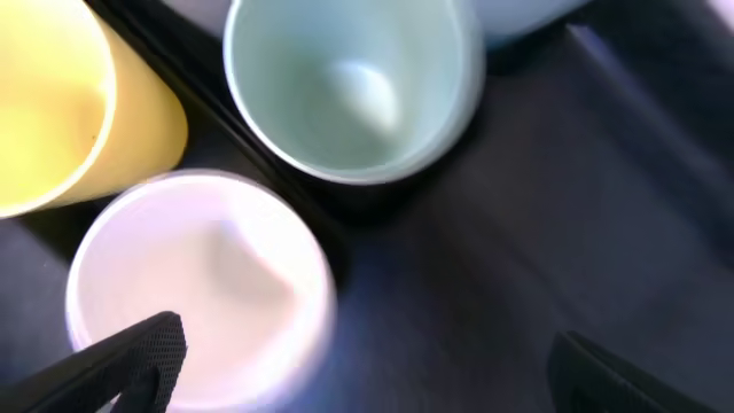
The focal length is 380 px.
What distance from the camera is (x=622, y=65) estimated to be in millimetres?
208

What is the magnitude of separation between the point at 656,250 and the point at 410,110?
0.559 ft

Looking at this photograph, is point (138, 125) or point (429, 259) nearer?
point (138, 125)

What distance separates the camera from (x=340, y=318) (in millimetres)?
211

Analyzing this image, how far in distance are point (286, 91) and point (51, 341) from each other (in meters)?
0.180

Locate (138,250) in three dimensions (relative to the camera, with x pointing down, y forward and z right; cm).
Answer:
(1.3, 12.2, -7.4)

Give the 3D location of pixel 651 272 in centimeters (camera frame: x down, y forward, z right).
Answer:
(3.7, 22.3, 17.2)

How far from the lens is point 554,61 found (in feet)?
0.685

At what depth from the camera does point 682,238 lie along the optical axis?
22.3 cm

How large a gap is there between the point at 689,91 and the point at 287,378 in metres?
0.238

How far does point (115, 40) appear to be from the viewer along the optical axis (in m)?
0.117

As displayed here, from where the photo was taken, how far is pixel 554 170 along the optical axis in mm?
213

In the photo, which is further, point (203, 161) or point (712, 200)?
point (712, 200)

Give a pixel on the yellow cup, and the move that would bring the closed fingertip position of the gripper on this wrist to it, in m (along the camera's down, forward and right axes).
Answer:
(57, 104), offset (-0.082, 0.072, -0.140)

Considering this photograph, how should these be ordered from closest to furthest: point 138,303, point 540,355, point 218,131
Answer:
1. point 138,303
2. point 218,131
3. point 540,355

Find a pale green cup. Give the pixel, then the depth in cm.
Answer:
(350,85), 20.6 cm

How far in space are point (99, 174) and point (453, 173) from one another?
0.163m

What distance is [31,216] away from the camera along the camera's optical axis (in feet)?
0.632

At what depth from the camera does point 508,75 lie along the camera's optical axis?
0.683 ft

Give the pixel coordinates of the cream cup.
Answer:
(201, 288)
